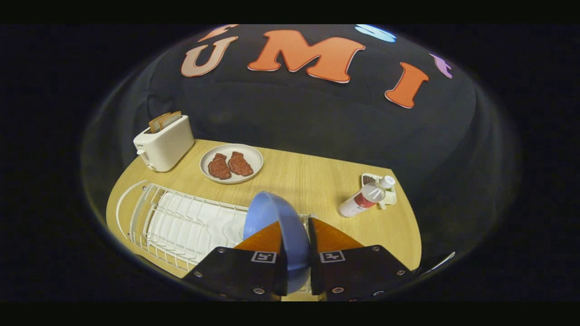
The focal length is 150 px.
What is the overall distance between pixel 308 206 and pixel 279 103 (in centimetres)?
38.4

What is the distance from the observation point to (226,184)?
14.76 inches

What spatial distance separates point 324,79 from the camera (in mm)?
374

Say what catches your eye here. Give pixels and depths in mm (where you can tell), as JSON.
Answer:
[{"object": "toaster", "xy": [164, 141]}, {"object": "white wire rack", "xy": [172, 222]}, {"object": "blue plate", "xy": [293, 232], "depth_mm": 103}]

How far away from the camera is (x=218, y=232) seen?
266 mm

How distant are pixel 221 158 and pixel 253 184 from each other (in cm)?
14.0

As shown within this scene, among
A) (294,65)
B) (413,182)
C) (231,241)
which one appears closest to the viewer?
(231,241)

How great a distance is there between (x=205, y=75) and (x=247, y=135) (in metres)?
0.34

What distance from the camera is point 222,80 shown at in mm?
383

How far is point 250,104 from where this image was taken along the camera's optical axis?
1.499 ft

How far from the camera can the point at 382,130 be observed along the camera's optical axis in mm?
490

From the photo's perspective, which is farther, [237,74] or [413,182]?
[413,182]

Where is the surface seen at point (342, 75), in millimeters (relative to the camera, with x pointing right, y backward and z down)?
(148, -351, -328)

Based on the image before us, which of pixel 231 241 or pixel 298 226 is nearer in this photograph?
pixel 298 226

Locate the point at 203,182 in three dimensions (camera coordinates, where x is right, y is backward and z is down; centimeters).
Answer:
(-25.5, -36.0, 4.4)

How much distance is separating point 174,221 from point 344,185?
1.677ft

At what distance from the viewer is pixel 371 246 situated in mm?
72

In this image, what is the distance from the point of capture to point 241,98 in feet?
1.45
